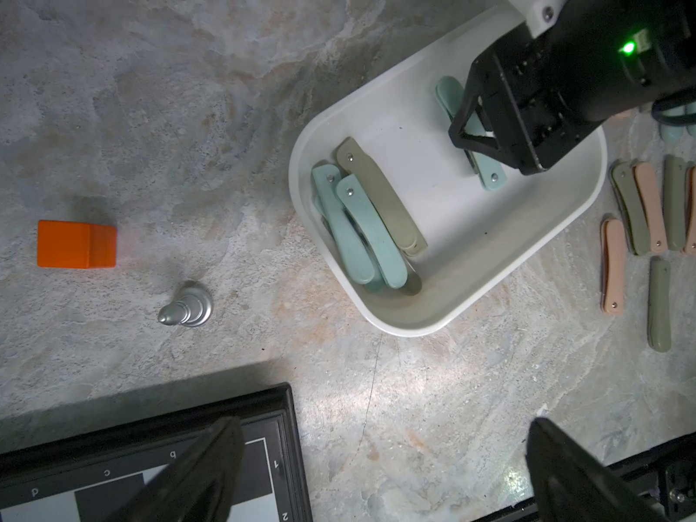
Along where the gripper points, the separation between its tips and the orange block at pixel (74, 245) is 4.6 inches.
Before approaching the orange block at pixel (74, 245), the arm must first move 8.0 inches to the left and 0.5 inches up.
